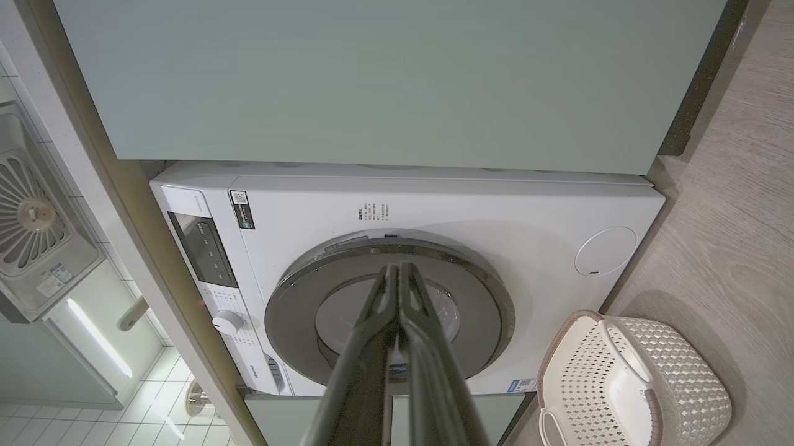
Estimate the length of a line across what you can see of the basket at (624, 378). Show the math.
Real span ≈ 29.9 cm
Edge pixels: (538, 378), (716, 378)
Span in pixels = 716 − 538 = 178 px
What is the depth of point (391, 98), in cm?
37.9
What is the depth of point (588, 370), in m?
0.607
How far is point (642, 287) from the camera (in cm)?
54.9
